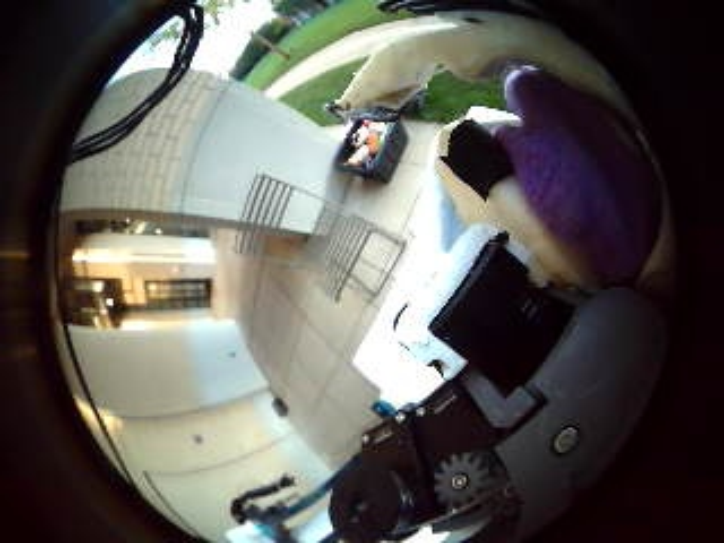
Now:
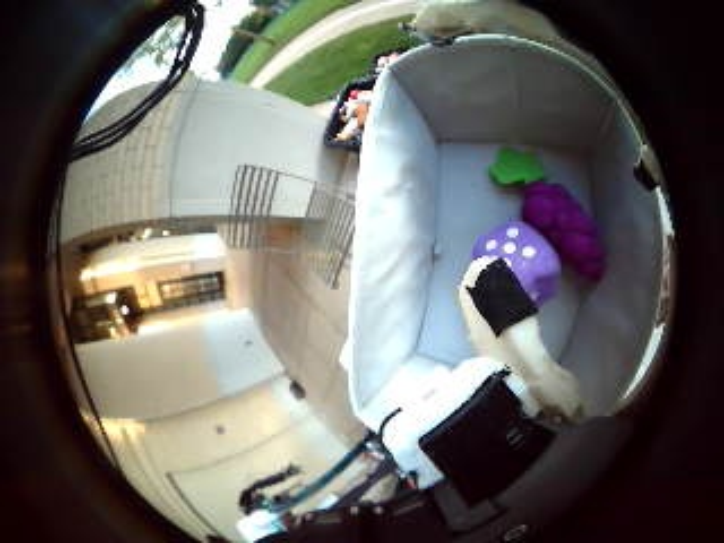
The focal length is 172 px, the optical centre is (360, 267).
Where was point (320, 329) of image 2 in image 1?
[311, 345]
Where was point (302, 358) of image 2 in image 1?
[288, 375]
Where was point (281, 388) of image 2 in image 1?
[263, 404]
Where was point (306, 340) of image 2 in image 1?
[295, 356]
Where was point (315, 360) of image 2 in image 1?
[303, 378]
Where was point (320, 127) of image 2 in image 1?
[331, 149]
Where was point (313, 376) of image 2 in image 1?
[298, 394]
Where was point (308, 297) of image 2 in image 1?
[302, 314]
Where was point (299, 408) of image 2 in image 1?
[281, 426]
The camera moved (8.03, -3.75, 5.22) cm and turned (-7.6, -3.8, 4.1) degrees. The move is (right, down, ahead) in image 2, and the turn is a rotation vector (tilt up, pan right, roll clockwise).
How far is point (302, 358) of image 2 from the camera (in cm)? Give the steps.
Match in image 1: (288, 375)
Lens distortion: too large to triangulate
Depth ≈ 221.1 cm
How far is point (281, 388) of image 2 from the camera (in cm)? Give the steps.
Match in image 1: (263, 404)
Lens distortion: too large to triangulate
Depth ≈ 249.5 cm
